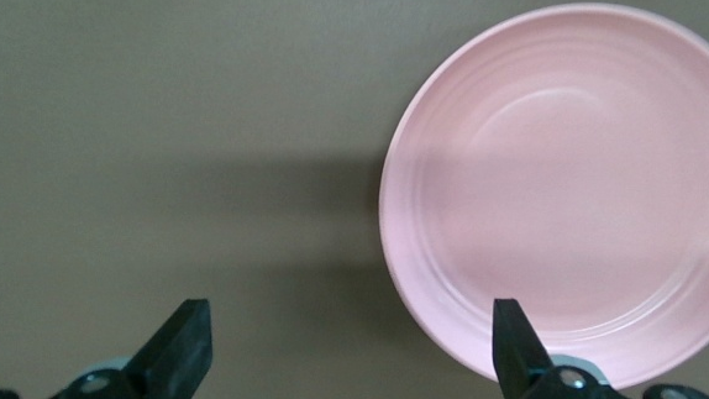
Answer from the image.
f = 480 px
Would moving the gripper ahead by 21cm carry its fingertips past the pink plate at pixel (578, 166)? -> yes
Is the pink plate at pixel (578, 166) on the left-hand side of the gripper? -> no
